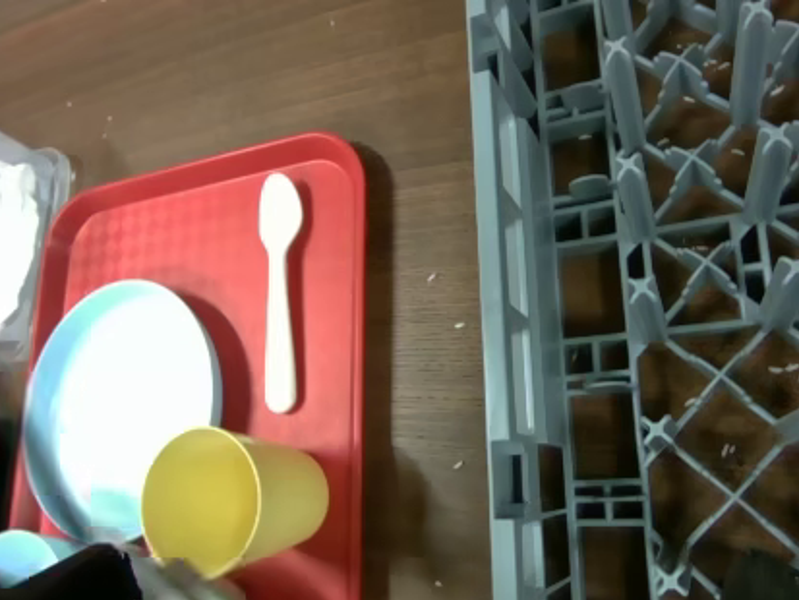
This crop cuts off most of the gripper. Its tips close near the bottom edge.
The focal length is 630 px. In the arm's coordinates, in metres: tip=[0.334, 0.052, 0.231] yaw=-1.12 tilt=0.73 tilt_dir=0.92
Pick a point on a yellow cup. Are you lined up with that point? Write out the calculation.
Yellow cup: pixel (231, 498)
Going straight down, the gripper lands at: (603, 511)
Offset right in the image ~ -0.201 m
Offset up in the image ~ 0.003 m
Image right, in the arm's axes = (cos(yaw), sin(yaw)) = (cos(-1.12), sin(-1.12)) = (0.436, -0.900)
Image up, in the arm's axes = (-sin(yaw), cos(yaw)) = (0.900, 0.436)
Move = offset right * image right + offset up * image up = -0.201 * (0.436, -0.900) + 0.003 * (0.900, 0.436) = (-0.085, 0.182) m
Target = tip + move = (0.334, 0.052) + (-0.085, 0.182) = (0.249, 0.234) m
Distance to move = sqrt((-0.085)**2 + 0.182**2) = 0.201 m
Lined up (within 0.02 m)? 0.201 >= 0.02, so no
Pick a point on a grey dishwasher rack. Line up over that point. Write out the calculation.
Grey dishwasher rack: pixel (741, 291)
Going straight down, the gripper lands at: (603, 511)
Offset right in the image ~ 0.068 m
Offset up in the image ~ 0.102 m
Image right, in the arm's axes = (cos(yaw), sin(yaw)) = (cos(-1.12), sin(-1.12)) = (0.436, -0.900)
Image up, in the arm's axes = (-sin(yaw), cos(yaw)) = (0.900, 0.436)
Move = offset right * image right + offset up * image up = 0.068 * (0.436, -0.900) + 0.102 * (0.900, 0.436) = (0.121, -0.017) m
Target = tip + move = (0.334, 0.052) + (0.121, -0.017) = (0.455, 0.035) m
Distance to move = sqrt(0.121**2 + (-0.017)**2) = 0.122 m
Lined up before the move (within 0.02 m)? 0.122 >= 0.02, so no
